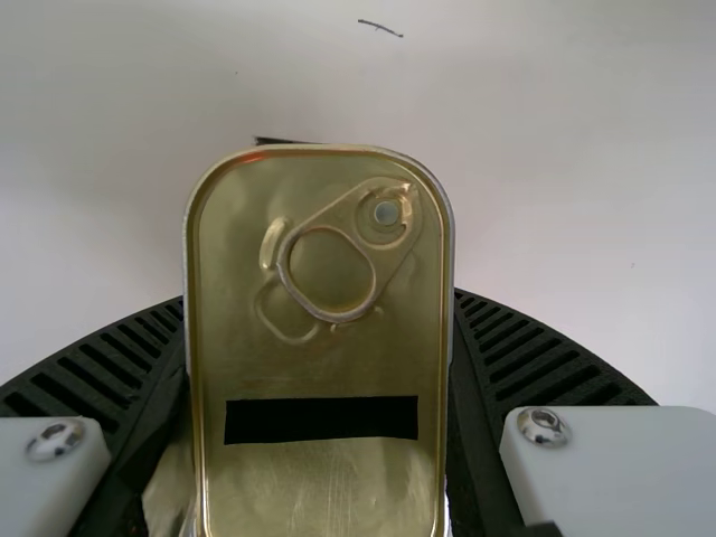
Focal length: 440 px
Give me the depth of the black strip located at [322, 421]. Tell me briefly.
Measured from the camera, the black strip located at [322, 421] is 9.3 centimeters away.

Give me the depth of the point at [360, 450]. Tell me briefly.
Measured from the camera, the point at [360, 450] is 9.3 centimeters away.

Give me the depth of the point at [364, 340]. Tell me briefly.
Measured from the camera, the point at [364, 340] is 9.3 centimeters away.

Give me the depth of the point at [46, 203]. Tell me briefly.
Measured from the camera, the point at [46, 203] is 17.5 centimeters away.

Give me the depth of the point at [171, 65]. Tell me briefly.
Measured from the camera, the point at [171, 65] is 17.9 centimeters away.

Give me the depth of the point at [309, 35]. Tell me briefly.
Measured from the camera, the point at [309, 35] is 18.8 centimeters away.

